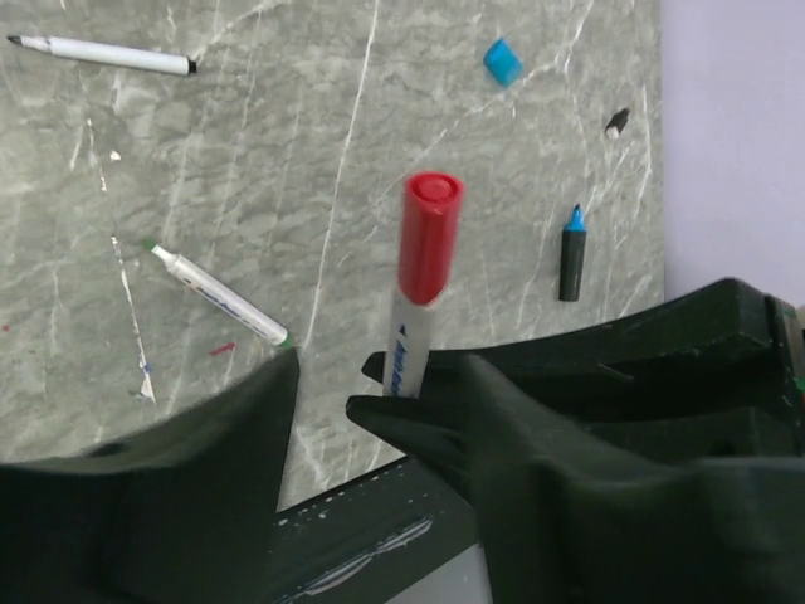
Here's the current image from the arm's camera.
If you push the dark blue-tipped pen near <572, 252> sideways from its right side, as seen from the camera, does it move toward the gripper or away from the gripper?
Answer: Toward the gripper
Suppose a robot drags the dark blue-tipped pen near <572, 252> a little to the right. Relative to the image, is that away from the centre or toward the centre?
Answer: Away from the centre
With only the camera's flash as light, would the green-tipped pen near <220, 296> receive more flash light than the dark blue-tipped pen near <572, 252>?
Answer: Yes
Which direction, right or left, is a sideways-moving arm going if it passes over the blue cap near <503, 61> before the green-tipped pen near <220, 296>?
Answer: Left
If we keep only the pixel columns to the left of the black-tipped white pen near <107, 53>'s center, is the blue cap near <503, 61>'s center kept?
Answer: No
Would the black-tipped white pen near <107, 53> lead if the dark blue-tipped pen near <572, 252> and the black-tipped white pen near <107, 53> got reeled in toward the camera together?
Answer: Yes
